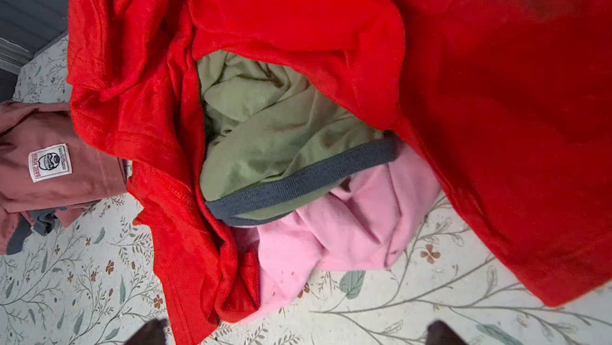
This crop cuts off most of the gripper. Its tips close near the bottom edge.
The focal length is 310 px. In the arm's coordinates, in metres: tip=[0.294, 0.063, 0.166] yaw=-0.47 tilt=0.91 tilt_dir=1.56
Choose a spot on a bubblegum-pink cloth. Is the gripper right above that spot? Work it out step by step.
Bubblegum-pink cloth: pixel (349, 225)
Going straight down, the gripper lands at: (402, 297)
Gap right in the picture ≈ -0.025 m
Gap up in the picture ≈ 0.045 m
Picture right, in the arm's axes = (cos(yaw), sin(yaw)) = (cos(-0.47), sin(-0.47)) = (0.892, -0.453)
Picture up, in the arm's axes = (-sin(yaw), cos(yaw)) = (0.453, 0.892)
Move = gap right × picture right + gap up × picture up = -0.025 × (0.892, -0.453) + 0.045 × (0.453, 0.892) = (-0.002, 0.051) m
Target = tip + move = (0.294, 0.063) + (-0.002, 0.051) = (0.292, 0.114) m
Distance to move = √((-0.002)² + 0.051²) = 0.051 m
Lined up (within 0.02 m)? 0.051 ≥ 0.02, so no
